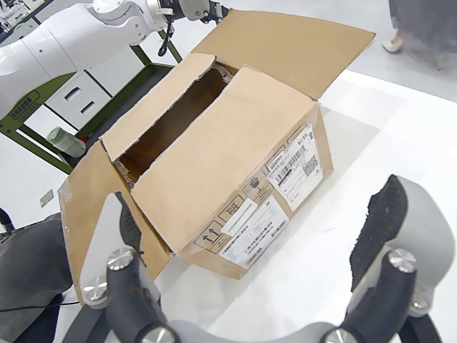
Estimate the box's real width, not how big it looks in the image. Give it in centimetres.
34.6
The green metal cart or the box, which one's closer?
box
